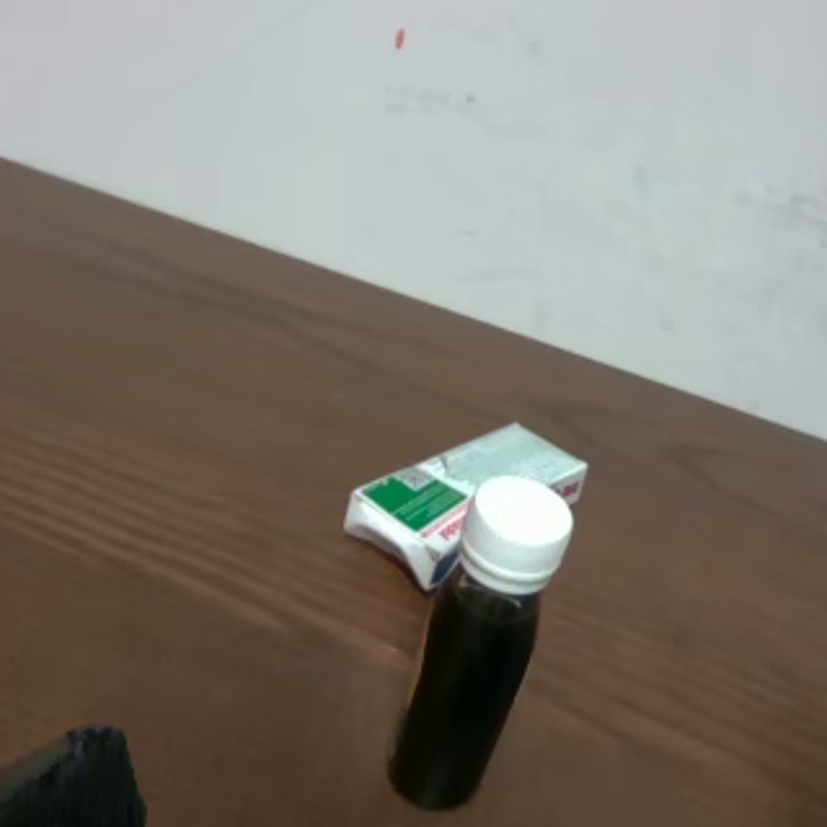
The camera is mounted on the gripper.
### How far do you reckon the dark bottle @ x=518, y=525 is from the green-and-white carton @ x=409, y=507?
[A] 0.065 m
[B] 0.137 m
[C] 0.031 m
[B] 0.137 m

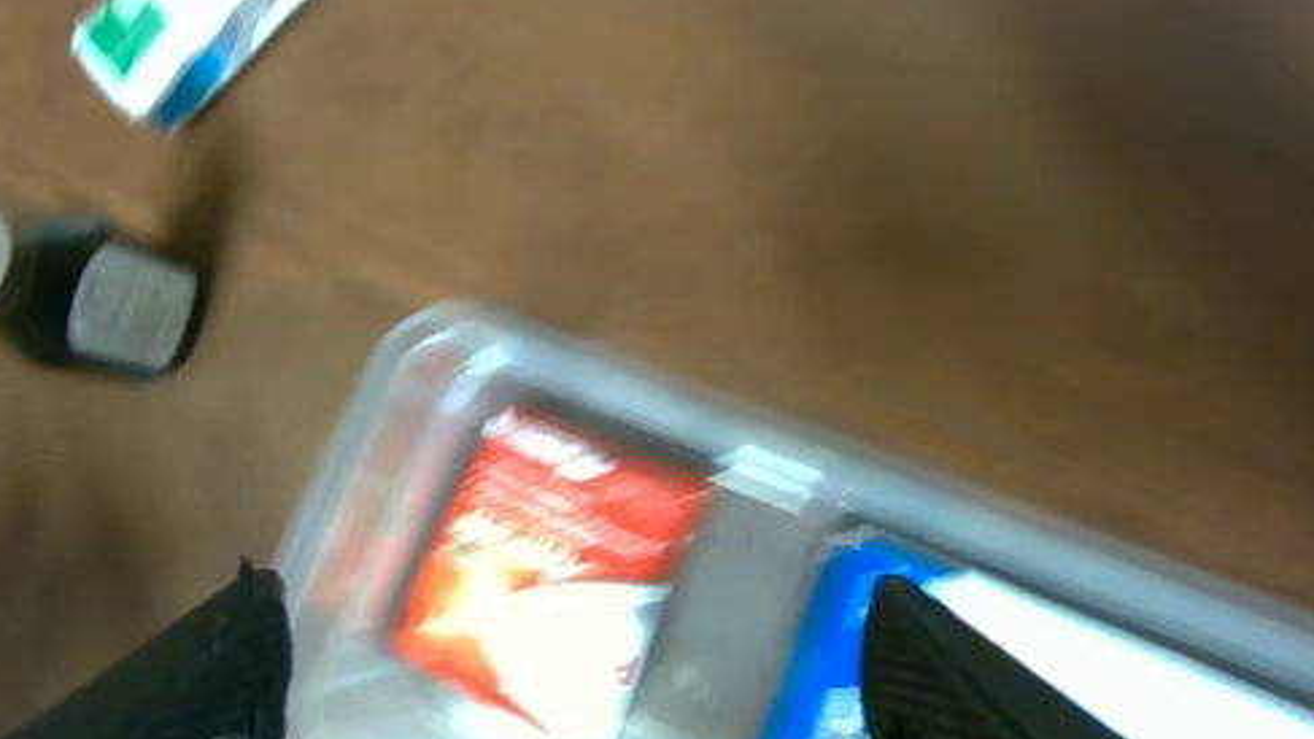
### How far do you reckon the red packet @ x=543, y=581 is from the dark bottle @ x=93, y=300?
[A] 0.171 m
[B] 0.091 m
[A] 0.171 m

